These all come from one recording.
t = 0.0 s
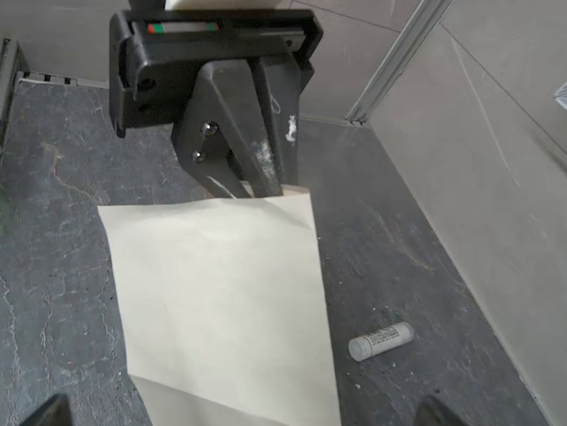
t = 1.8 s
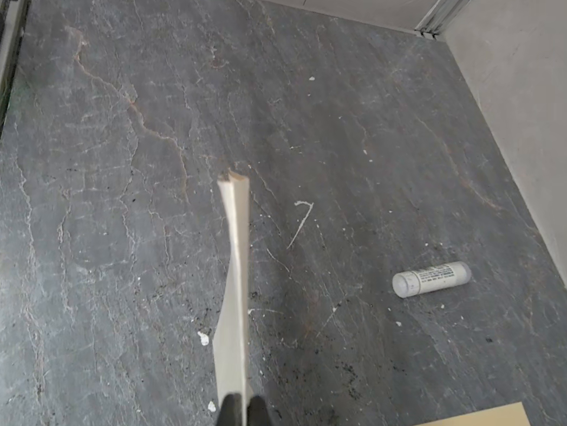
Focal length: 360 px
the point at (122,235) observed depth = 33.5 cm
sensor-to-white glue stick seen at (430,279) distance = 42.7 cm
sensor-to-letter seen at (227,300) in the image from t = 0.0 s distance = 14.5 cm
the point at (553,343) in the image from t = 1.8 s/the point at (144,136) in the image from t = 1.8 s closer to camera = the point at (144,136) in the image from t = 1.8 s
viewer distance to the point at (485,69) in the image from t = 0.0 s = 67.8 cm
